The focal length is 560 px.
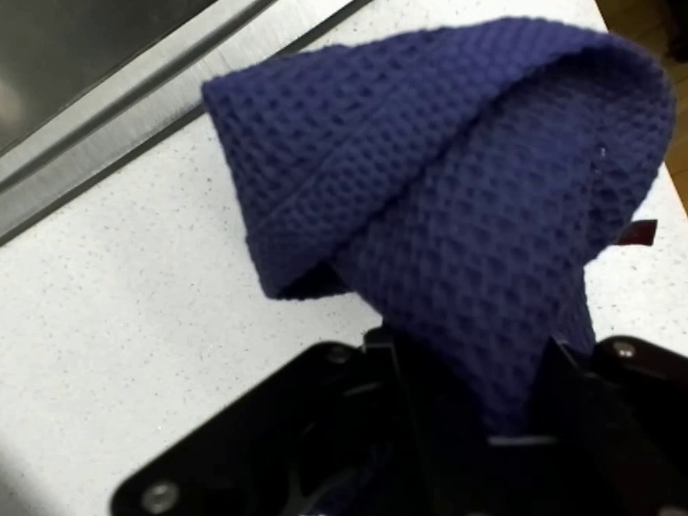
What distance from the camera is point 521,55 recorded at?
0.385 ft

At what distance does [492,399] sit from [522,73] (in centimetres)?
6.8

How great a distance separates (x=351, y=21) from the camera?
33.2cm

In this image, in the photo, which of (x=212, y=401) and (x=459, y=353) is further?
(x=212, y=401)

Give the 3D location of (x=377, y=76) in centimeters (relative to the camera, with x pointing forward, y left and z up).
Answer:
(12.2, -0.7, 4.0)

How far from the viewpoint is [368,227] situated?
0.128 meters

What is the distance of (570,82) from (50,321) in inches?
16.52

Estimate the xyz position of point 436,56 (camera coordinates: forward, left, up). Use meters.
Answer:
(0.120, -0.020, 0.043)

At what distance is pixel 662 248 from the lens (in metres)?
0.358

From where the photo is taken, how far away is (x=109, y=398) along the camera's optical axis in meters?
0.449

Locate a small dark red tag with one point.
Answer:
(638, 232)

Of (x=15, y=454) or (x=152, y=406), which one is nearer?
(x=152, y=406)

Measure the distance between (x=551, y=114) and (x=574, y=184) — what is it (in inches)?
0.64

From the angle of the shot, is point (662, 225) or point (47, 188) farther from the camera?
point (47, 188)

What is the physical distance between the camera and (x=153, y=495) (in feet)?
0.274

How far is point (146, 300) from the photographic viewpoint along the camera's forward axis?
414 mm

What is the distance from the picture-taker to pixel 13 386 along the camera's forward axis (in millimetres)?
455

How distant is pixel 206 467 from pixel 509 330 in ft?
0.215
